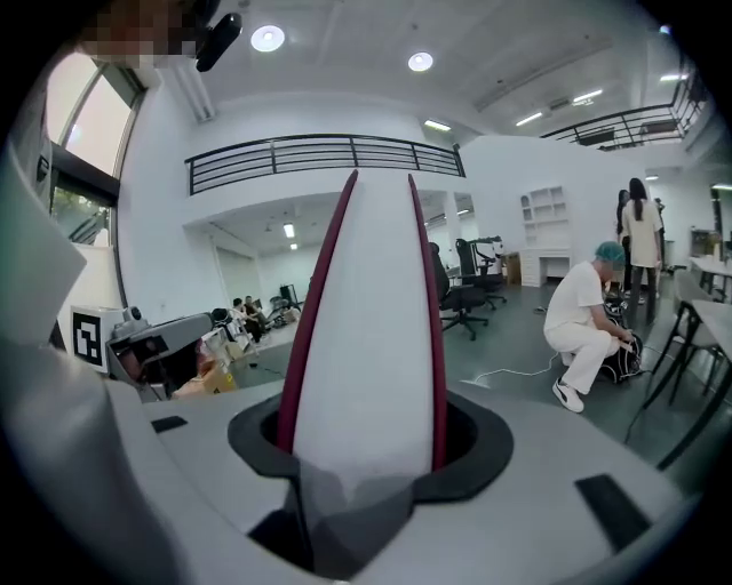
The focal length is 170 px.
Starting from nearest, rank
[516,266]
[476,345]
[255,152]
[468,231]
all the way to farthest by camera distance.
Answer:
[476,345] < [255,152] < [516,266] < [468,231]

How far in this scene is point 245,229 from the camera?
12.454 feet

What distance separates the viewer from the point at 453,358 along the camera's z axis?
1.57 metres

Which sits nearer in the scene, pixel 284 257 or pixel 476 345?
pixel 476 345

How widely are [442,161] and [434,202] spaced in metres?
1.29

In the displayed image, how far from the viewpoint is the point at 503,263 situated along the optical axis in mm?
3205

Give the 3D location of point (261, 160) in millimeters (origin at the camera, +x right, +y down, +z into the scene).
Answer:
(-1920, -2334, 2343)

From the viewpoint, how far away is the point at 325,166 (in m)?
2.79

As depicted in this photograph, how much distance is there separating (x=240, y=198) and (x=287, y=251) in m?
5.01

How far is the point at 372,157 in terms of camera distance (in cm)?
310.7

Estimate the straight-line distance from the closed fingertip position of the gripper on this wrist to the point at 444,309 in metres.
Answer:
2.12

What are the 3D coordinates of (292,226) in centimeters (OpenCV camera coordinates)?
(-182.1, -152.7, 375.9)

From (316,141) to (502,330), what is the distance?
4377 millimetres

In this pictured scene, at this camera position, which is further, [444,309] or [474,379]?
[444,309]

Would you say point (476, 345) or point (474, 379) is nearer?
point (474, 379)

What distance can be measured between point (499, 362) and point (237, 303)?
4.94 meters

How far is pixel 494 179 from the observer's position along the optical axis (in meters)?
3.13

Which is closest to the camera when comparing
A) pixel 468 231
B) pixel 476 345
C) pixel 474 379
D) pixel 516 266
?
pixel 474 379

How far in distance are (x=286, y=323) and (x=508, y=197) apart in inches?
275.89

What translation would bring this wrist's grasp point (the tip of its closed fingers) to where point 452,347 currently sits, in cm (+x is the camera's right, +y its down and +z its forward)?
(93.0, 57.9, 164.3)

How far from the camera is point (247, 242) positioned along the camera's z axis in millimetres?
5064

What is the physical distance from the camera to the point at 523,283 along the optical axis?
298.1cm

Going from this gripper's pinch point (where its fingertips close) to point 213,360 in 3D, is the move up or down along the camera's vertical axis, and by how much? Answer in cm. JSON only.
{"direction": "down", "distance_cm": 64.8}

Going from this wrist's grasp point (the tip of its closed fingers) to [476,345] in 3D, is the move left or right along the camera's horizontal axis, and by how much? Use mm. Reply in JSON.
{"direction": "right", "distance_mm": 1175}

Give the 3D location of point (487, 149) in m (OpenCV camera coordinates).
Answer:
(2.860, -3.423, 2.944)

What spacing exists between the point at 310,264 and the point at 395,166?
539.0 cm

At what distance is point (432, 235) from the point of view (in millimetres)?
8296
